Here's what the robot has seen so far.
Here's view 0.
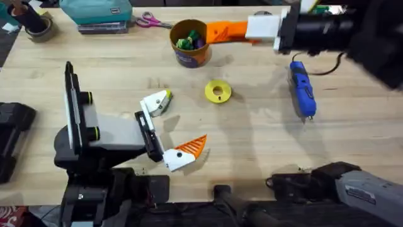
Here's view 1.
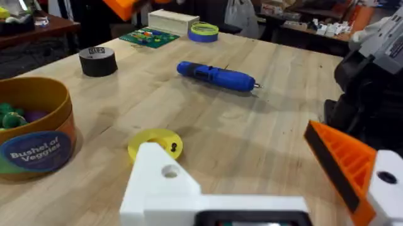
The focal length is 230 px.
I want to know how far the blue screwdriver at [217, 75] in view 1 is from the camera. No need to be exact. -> 22 inches.
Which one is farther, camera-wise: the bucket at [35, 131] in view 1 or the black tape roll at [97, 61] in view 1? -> The black tape roll.
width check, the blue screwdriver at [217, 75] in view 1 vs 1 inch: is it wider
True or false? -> True.
